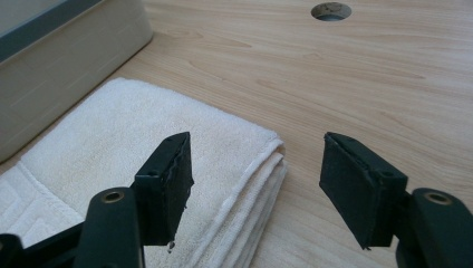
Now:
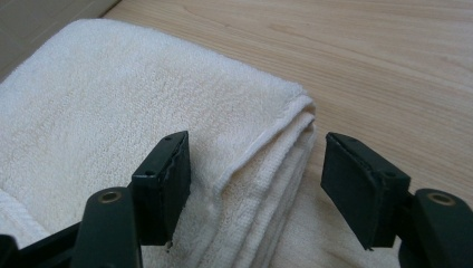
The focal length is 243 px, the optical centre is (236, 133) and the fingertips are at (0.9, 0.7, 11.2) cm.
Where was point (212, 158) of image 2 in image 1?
[215, 181]
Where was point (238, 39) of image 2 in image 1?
[233, 89]
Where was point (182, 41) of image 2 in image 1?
[194, 101]
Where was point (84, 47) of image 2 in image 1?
[124, 102]
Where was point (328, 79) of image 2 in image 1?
[300, 125]
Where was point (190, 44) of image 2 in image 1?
[199, 102]
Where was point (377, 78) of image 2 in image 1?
[335, 126]
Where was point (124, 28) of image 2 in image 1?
[152, 89]
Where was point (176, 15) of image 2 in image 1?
[183, 68]
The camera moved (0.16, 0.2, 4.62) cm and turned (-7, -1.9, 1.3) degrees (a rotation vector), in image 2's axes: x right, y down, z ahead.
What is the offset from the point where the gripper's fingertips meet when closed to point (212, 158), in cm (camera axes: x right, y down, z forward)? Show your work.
Match in image 1: (215, 181)
Lens distortion: small
Corrected for the turn = (215, 181) rotated by (7, 1.9, -1.3) degrees = (224, 151)
Shift in x = 224 - 212 = 12 px
Pixels from centre = 224 - 236 = -12 px
Depth = (focal length * move right - pixels from centre * move ahead) / shift = (243 * 0.16 - (-12) * 4.62) / 12 = (38.88 - (-55.44)) / 12 = 94.32 / 12 = 7.9 cm
Right of the camera = (x - centre x) * depth / focal length = (212 - 236) * 7.9 / 243 = -0.8 cm
Down from the camera = (y - centre y) * depth / focal length = (158 - 133) * 7.9 / 243 = 0.8 cm
From the fingertips = (right, down, depth) - fingertips = (-0.8, 0.8, 7.9) - (0.9, 0.7, 11.2) = (-1.7, 0.1, -3.3) cm
Between the fingers? maybe
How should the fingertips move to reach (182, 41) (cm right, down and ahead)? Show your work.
Match in image 1: (194, 101)
Lens distortion: small
Corrected for the turn = (194, 101) rotated by (7, 1.9, -1.3) degrees = (200, 71)
Shift in y = 71 - 41 = 30 px
Pixels from centre = 71 - 133 = -62 px
Depth = (focal length * move down - pixels from centre * move ahead) / shift = (243 * 0.2 - (-62) * 4.62) / 30 = (48.6 - (-286.44)) / 30 = 335.04 / 30 = 11.2 cm
Right of the camera = (x - centre x) * depth / focal length = (182 - 236) * 11.2 / 243 = -2.5 cm
Down from the camera = (y - centre y) * depth / focal length = (41 - 133) * 11.2 / 243 = -4.2 cm
From the fingertips = (right, down, depth) - fingertips = (-2.5, -4.2, 11.2) - (0.9, 0.7, 11.2) = (-3.4, -4.9, 0.0) cm
Between the fingers? no
